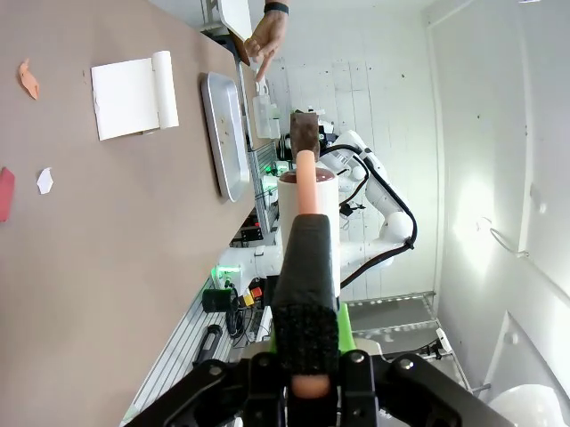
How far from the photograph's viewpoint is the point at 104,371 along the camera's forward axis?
1.062 feet

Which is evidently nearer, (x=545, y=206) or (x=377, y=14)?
(x=545, y=206)

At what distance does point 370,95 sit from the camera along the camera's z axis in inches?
138.24

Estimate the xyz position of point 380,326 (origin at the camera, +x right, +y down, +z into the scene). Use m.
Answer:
(1.194, 1.351, 3.762)

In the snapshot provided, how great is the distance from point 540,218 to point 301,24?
319.7cm

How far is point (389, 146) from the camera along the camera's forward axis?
3.655 m

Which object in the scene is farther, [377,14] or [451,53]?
[377,14]

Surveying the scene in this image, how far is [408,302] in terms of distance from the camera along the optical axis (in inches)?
163.44

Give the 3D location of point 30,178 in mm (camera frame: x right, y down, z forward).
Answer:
(-254, -40, 251)

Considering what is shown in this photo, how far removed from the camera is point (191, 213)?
656 mm

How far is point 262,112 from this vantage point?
2.292 m

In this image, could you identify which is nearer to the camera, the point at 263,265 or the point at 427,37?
the point at 263,265

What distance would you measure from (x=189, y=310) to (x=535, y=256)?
7.563ft

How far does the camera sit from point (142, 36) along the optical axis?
0.469 metres

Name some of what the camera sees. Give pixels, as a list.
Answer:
- roller (307, 198)

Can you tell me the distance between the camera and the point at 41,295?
25.1 centimetres

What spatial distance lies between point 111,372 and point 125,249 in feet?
0.562

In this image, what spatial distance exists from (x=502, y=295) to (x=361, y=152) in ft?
7.096
